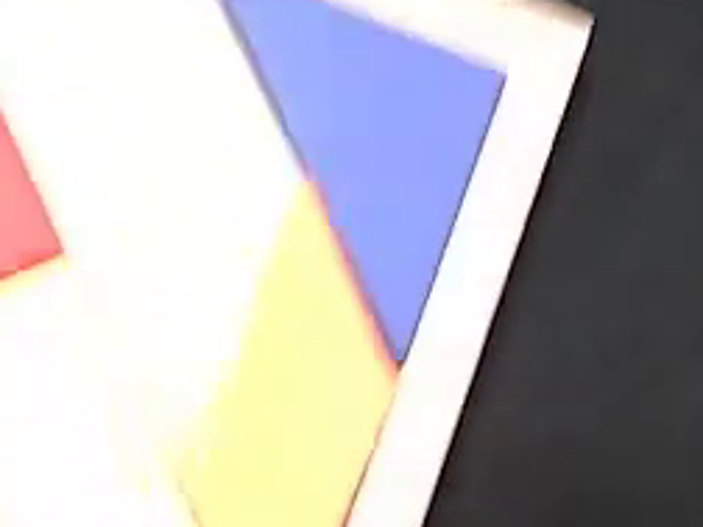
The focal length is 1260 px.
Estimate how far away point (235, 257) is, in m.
0.185
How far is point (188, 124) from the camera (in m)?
0.185
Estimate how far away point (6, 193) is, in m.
0.181
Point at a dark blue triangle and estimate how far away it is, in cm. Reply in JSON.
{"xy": [380, 112], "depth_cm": 18.6}
